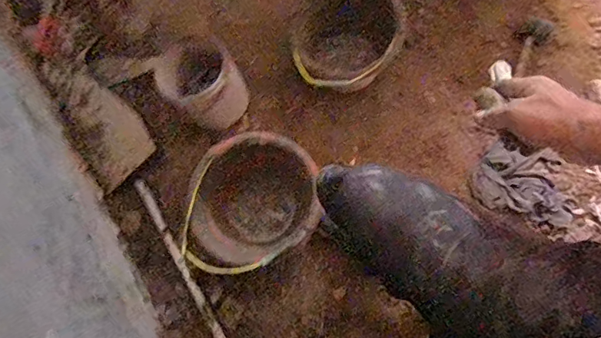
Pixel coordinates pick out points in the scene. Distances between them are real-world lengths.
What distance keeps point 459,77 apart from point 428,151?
0.767 ft

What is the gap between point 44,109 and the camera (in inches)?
48.00

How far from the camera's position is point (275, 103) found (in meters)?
1.205

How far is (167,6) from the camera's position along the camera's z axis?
1394 millimetres

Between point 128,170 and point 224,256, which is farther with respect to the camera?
point 128,170

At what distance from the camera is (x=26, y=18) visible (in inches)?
53.61

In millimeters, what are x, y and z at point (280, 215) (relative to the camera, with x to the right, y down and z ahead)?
(-52, 119, 1145)

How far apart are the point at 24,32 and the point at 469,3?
130.3 cm

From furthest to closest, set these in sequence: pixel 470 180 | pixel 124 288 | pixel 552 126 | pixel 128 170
pixel 128 170 → pixel 470 180 → pixel 124 288 → pixel 552 126

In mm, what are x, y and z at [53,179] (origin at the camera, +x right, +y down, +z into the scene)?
(-540, 23, 976)

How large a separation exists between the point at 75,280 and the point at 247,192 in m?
0.436

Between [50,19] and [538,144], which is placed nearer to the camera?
[538,144]

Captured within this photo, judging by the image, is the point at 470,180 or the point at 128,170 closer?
the point at 470,180

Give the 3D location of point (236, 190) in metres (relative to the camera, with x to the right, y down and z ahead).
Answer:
(-0.158, 0.054, 1.097)

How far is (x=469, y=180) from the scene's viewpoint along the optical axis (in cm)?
112.2

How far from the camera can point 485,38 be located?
1.234m

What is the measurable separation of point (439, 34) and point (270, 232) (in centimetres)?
71.0

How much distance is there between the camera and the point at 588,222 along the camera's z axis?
3.593 ft

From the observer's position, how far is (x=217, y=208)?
1.054 metres

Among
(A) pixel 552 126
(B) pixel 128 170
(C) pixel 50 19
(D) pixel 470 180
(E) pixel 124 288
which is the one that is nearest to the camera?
(A) pixel 552 126

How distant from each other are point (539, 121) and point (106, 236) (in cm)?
101.1

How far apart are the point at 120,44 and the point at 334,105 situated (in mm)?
723

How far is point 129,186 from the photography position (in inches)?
49.11
